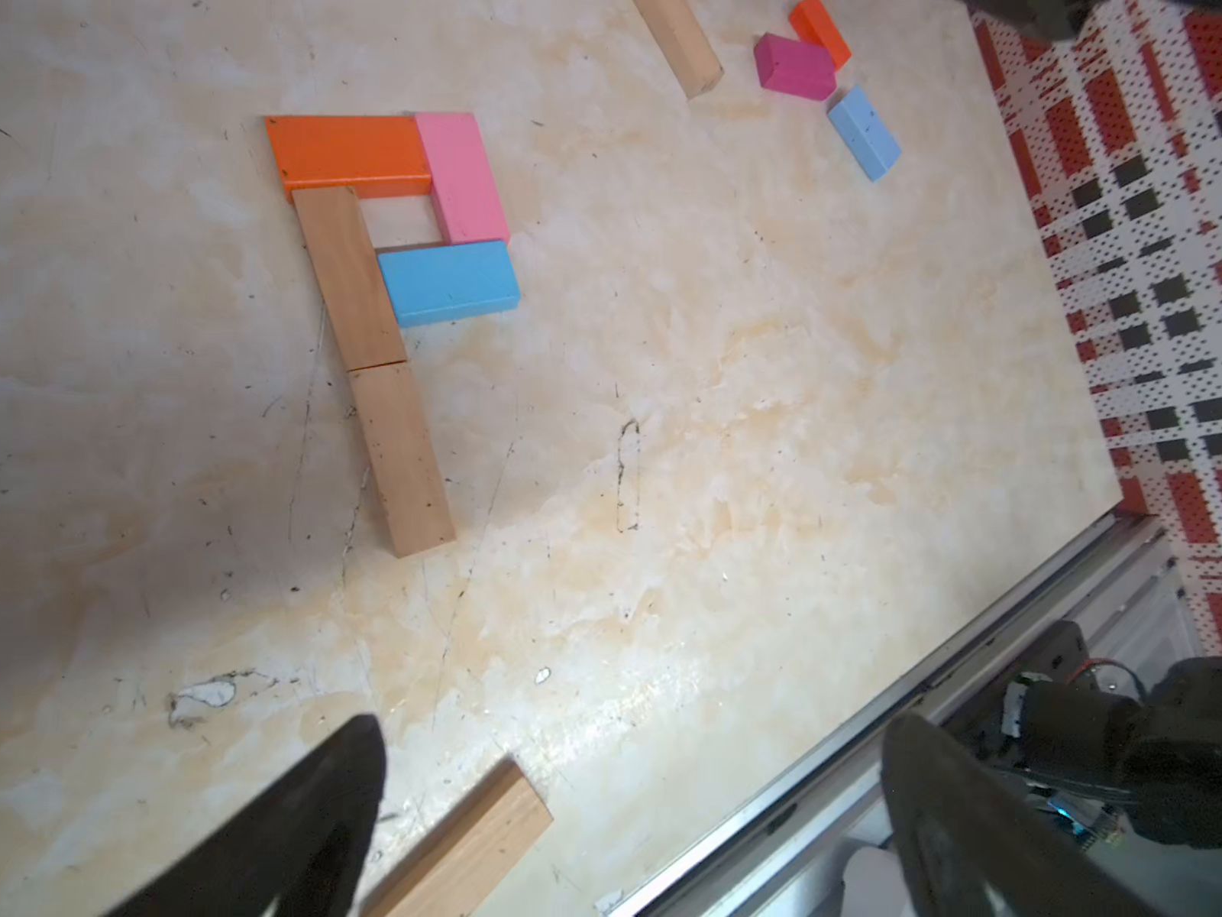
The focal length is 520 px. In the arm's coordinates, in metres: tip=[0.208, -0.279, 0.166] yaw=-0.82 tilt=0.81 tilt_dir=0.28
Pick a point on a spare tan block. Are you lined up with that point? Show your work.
Spare tan block: pixel (479, 842)
Spot straight below the gripper: (486, 650)
Gap right in the image ≈ -0.001 m
Gap up in the image ≈ -0.069 m
Image right, in the arm's axes = (cos(yaw), sin(yaw)) = (cos(-0.82), sin(-0.82)) = (0.682, -0.731)
Image up, in the arm's axes = (-sin(yaw), cos(yaw)) = (0.731, 0.682)
Move = gap right · image right + gap up · image up = -0.001 · (0.682, -0.731) + (-0.069) · (0.731, 0.682) = (-0.051, -0.046) m
New position = tip + move = (0.208, -0.279) + (-0.051, -0.046) = (0.157, -0.325) m
Length of the move = √((-0.051)² + (-0.046)²) = 0.069 m
Lined up (within 0.02 m)? 0.069 ≥ 0.02, so no
